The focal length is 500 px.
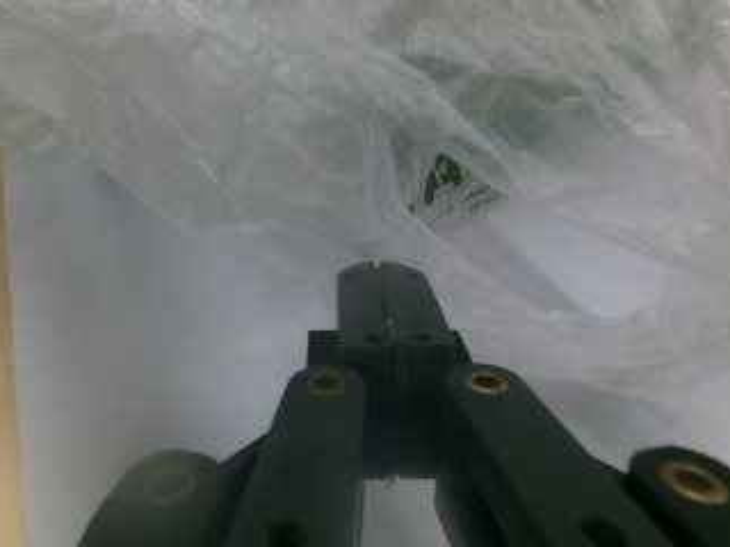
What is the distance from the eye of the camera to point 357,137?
146 mm

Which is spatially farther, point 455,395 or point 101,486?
point 101,486

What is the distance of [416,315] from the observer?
8.9cm

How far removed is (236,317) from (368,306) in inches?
3.41

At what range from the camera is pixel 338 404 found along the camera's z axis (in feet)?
0.219

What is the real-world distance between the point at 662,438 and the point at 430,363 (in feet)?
0.226

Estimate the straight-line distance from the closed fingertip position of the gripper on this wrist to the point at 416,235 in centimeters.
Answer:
5.2

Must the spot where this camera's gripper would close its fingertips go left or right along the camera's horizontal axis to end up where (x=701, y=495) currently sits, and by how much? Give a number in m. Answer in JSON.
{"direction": "right", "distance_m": 0.034}

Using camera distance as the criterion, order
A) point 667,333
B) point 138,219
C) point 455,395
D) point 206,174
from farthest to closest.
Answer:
point 138,219, point 206,174, point 667,333, point 455,395

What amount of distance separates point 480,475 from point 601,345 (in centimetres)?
9.3

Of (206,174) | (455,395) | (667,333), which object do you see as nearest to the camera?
(455,395)

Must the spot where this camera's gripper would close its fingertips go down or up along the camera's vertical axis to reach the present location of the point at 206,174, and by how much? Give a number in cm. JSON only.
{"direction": "up", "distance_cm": 3.9}

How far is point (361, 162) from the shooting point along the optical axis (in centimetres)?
14.9

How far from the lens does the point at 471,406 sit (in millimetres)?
67

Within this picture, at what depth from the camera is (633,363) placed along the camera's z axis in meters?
0.132

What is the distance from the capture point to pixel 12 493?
0.510 ft

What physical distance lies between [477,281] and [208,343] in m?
0.091

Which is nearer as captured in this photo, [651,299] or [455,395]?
[455,395]

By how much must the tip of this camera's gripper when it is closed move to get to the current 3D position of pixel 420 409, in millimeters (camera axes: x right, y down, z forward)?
(7, 16, -31)

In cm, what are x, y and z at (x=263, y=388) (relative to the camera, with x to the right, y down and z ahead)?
(-3.0, 3.4, 14.6)

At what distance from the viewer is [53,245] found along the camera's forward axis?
7.73 inches

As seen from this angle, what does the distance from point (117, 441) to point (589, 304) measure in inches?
5.87

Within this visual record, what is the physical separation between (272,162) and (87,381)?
94mm

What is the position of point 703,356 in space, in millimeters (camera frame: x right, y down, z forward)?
(83, 20, 126)

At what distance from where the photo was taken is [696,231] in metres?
0.151

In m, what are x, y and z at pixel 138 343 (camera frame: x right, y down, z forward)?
(-0.078, 0.024, 0.165)

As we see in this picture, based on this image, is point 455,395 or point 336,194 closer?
point 455,395
